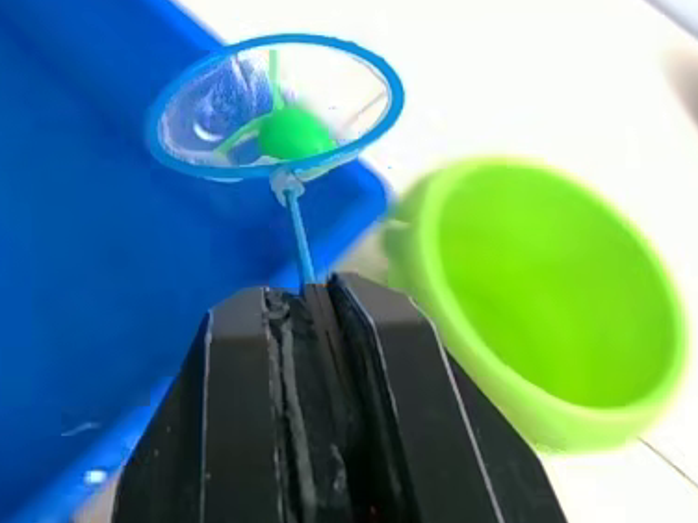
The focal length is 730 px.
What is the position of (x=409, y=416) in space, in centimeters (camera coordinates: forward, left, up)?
(6.5, -0.5, -1.4)

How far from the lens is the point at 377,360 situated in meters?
0.071

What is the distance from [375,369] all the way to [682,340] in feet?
0.812

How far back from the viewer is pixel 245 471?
0.192 feet

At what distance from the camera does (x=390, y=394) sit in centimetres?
6.7

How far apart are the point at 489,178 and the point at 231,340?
24.5cm

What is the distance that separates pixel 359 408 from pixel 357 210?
192 mm

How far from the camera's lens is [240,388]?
0.066m

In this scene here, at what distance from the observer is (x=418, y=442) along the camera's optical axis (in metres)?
0.063

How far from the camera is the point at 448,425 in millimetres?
65

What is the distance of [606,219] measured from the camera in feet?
1.055

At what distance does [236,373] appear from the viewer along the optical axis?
0.221 feet

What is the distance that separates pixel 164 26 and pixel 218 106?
97mm

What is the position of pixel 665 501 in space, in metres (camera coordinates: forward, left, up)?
(0.369, -0.152, -0.116)

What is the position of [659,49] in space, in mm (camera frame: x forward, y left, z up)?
(619, -252, 174)

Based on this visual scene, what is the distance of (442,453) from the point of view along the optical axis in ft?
0.206
